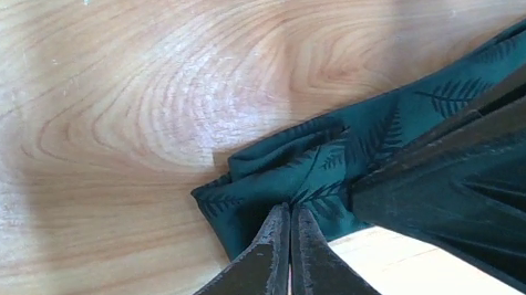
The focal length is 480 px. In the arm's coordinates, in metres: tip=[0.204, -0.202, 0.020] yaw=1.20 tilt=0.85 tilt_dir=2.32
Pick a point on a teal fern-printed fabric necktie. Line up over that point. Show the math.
Teal fern-printed fabric necktie: pixel (298, 168)
Spot straight below the gripper: (272, 207)
Gap right in the picture ≈ 0.005 m
Gap up in the picture ≈ 0.014 m
Picture right, in the arm's axes = (cos(yaw), sin(yaw)) = (cos(1.20), sin(1.20)) = (0.362, 0.932)
Picture up, in the arm's axes = (-sin(yaw), cos(yaw)) = (-0.932, 0.362)
Move = gap right × picture right + gap up × picture up = 0.005 × (0.362, 0.932) + 0.014 × (-0.932, 0.362) = (-0.011, 0.010) m
Goal = tip + move = (0.204, -0.202) + (-0.011, 0.010) = (0.193, -0.192) m
Distance to move = √((-0.011)² + 0.010²) = 0.015 m
Lined up before the move (within 0.02 m)? 0.015 < 0.02, so yes
